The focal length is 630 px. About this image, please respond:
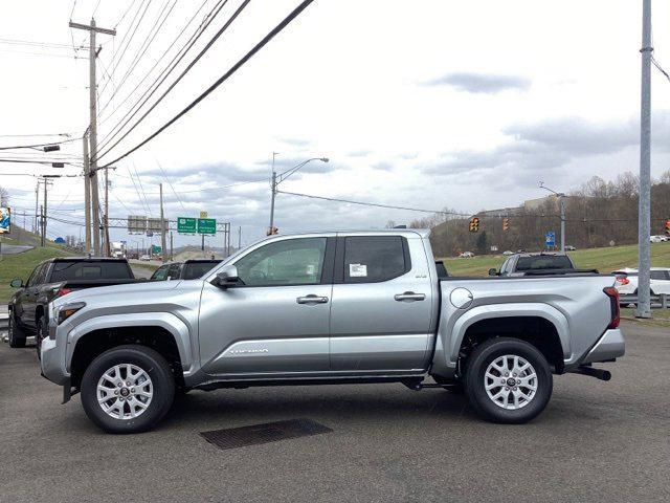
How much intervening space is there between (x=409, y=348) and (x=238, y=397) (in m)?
2.51

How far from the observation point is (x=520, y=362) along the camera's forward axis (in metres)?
6.15

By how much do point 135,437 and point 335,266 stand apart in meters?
2.43

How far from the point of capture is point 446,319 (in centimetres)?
608

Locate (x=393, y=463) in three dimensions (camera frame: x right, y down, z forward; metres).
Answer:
(0.46, 1.67, 4.98)

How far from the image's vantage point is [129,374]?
19.3ft

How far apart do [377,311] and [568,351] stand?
1.93 metres

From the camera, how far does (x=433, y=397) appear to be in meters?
7.40

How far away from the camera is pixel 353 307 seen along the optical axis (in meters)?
6.01

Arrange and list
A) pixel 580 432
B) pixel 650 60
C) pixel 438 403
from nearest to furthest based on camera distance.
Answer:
pixel 580 432 → pixel 438 403 → pixel 650 60

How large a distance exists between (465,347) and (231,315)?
2374 millimetres

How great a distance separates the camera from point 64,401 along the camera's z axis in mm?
6074

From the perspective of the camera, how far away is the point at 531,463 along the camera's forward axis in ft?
16.2

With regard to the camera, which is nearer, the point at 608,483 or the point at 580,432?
the point at 608,483

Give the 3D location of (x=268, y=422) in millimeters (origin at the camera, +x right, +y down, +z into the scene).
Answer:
(-658, 1694, 6262)

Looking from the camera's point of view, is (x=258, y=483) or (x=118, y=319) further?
(x=118, y=319)

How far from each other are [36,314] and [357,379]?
750cm

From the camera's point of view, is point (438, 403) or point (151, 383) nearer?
point (151, 383)

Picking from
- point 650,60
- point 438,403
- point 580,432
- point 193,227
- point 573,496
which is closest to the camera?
point 573,496

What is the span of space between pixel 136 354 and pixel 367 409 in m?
2.50

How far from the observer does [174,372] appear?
21.0 feet

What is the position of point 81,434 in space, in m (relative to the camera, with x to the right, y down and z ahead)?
(-2.38, 1.71, 5.94)

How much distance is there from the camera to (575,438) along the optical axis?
18.5 ft
